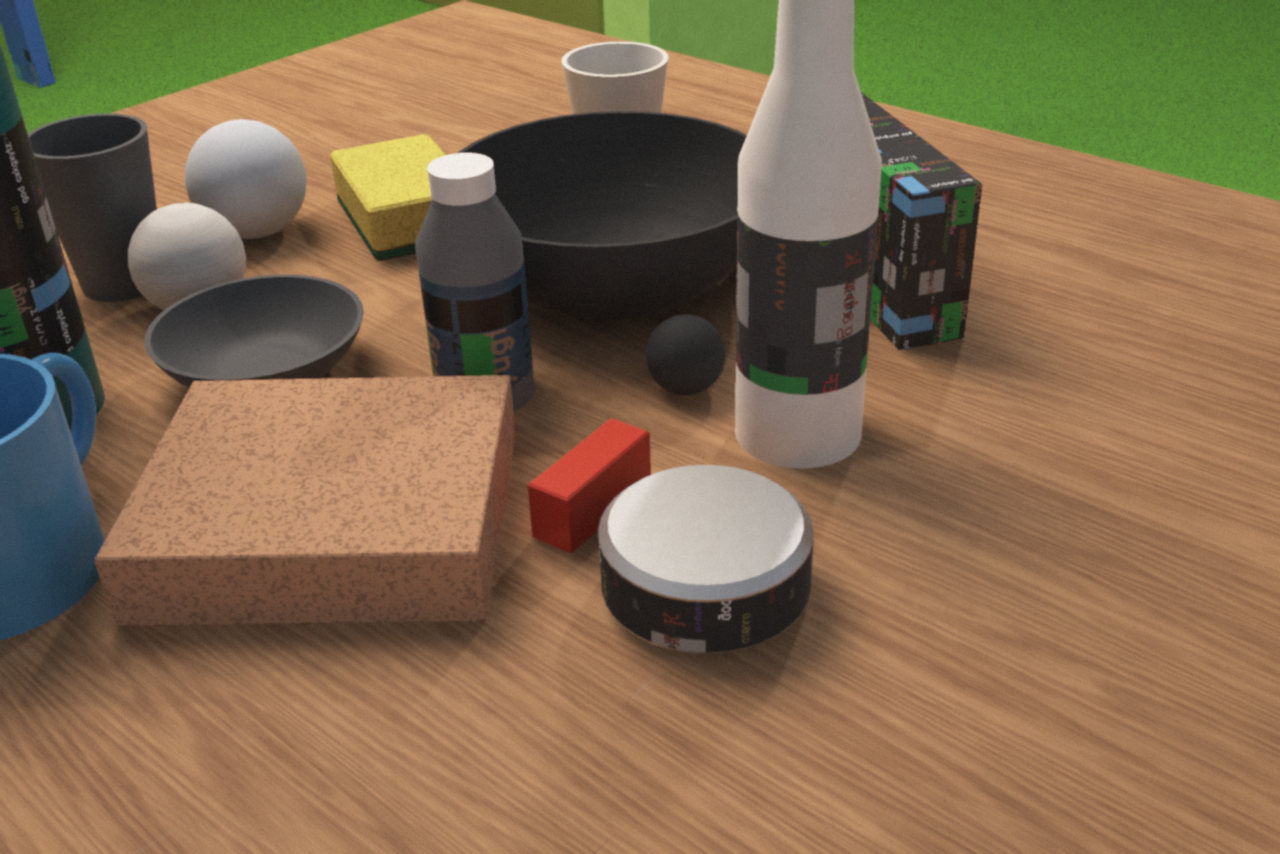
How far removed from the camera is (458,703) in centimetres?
49.7

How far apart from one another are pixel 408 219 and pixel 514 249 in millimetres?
198

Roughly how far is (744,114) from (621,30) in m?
1.014

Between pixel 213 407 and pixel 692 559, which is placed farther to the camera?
pixel 213 407

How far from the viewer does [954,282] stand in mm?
687

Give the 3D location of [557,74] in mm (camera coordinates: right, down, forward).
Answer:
(-67, -285, 1080)

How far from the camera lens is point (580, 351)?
710 millimetres

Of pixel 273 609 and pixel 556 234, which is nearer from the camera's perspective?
pixel 273 609

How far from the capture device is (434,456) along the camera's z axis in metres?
0.569

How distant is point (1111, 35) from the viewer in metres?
3.142

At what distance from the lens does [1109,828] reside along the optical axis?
44.0 centimetres

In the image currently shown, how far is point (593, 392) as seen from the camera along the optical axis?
2.215 ft

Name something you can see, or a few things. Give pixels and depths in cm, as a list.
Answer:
- ball [183, 253]: 71.5 cm
- block [587, 484]: 56.0 cm

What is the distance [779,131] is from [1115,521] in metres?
0.221

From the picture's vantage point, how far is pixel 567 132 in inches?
31.86

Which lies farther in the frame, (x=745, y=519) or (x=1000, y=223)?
(x=1000, y=223)

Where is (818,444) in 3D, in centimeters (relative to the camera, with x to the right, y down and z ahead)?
(8.1, 0.8, 60.8)

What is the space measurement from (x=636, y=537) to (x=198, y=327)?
0.315 meters
